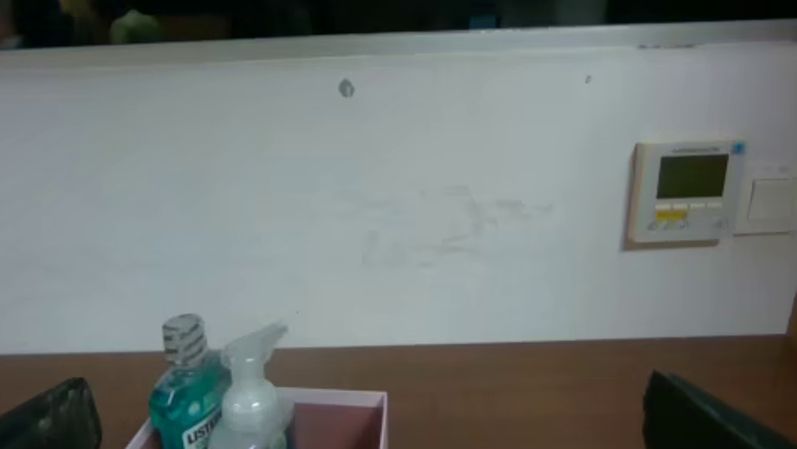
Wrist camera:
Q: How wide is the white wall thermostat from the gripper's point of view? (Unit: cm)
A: 13
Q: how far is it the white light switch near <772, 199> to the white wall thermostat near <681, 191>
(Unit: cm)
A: 12
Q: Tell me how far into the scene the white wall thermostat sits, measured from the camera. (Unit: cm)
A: 64
